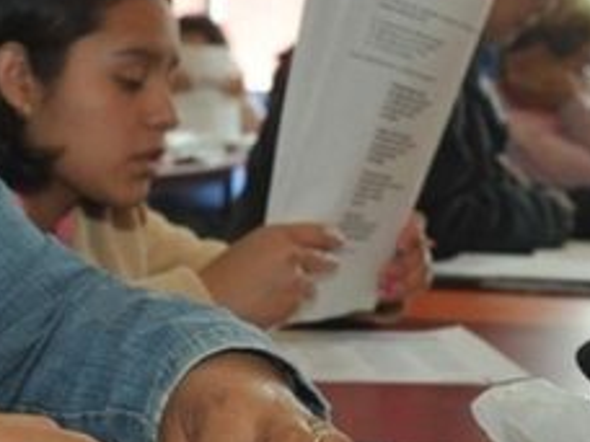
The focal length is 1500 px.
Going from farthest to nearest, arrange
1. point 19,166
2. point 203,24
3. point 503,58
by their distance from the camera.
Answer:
point 203,24, point 503,58, point 19,166

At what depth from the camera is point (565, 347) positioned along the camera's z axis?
1411mm

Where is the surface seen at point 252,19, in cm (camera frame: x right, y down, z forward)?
(-20, -97, 717)

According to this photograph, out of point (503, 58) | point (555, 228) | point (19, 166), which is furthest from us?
point (503, 58)

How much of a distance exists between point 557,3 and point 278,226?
1.97m

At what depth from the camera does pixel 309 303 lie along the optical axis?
149 cm

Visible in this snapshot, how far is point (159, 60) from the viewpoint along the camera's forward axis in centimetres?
163

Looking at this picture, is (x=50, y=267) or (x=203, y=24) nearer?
(x=50, y=267)

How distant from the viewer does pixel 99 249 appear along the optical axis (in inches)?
68.1

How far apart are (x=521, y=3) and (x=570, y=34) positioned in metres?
1.09

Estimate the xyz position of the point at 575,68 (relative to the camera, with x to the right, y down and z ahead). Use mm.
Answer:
(634, -345, 3353)

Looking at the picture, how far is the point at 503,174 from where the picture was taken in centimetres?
222

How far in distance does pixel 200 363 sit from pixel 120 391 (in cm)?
6

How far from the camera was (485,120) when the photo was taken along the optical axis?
7.53ft

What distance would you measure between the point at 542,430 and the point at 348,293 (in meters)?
0.77

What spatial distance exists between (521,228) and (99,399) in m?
1.32

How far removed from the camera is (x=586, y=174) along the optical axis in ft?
10.3

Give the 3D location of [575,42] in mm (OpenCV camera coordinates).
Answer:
(631, -401, 3336)

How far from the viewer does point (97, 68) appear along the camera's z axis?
1.59 meters

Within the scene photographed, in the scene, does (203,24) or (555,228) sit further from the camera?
(203,24)

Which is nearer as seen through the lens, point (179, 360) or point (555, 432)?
point (555, 432)

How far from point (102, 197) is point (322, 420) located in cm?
77

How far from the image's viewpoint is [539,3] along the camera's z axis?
2317 mm
